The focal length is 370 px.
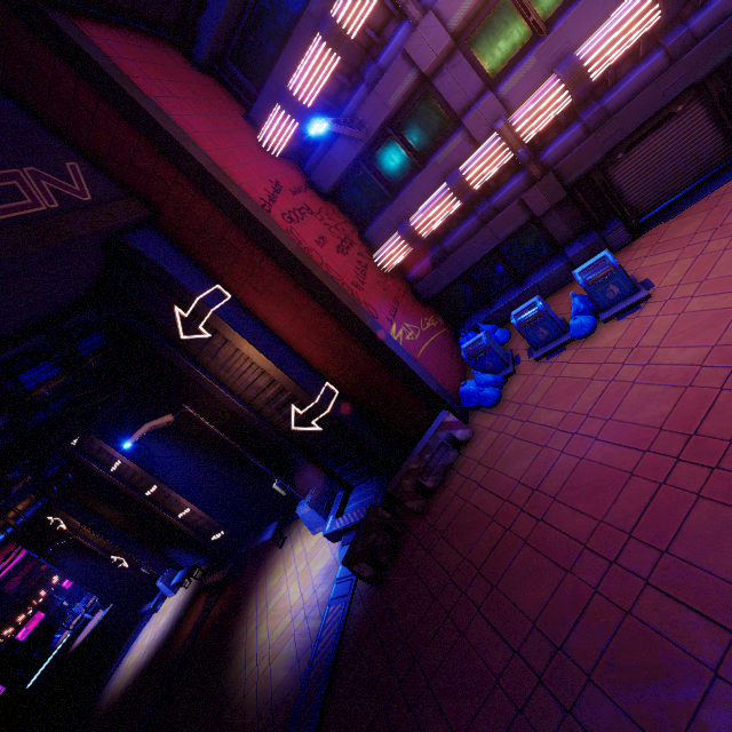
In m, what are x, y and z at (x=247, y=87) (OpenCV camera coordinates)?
(-3.48, -8.19, 10.76)

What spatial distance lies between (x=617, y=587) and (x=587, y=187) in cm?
984

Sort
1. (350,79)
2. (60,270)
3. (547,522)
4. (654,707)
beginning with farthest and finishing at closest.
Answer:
(350,79)
(60,270)
(547,522)
(654,707)

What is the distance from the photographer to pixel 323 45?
8891mm

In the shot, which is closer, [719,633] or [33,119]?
[719,633]

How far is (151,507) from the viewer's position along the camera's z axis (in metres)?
15.6

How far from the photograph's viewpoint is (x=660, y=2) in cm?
719

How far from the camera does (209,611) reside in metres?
13.8

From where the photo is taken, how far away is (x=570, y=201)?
403 inches

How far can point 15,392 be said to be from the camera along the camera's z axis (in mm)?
8445

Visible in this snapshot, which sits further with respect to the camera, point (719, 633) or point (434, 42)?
point (434, 42)

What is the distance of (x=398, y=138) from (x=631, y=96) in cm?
560

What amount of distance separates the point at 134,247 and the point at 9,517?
532 inches

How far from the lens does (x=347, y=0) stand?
8.35 m

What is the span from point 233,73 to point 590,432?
1317 centimetres

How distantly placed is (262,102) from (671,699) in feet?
46.3

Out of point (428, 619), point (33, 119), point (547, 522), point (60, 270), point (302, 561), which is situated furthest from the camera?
point (302, 561)

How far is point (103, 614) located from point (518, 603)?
37.3 m

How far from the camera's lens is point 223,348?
980 cm

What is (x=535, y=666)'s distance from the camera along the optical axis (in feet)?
15.7

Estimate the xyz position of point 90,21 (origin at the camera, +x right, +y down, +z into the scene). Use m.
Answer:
(-6.02, -7.54, 8.01)

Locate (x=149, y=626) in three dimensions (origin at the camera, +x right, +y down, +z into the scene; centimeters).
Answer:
(-1085, 1303, 1833)

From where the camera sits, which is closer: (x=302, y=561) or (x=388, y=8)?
(x=388, y=8)
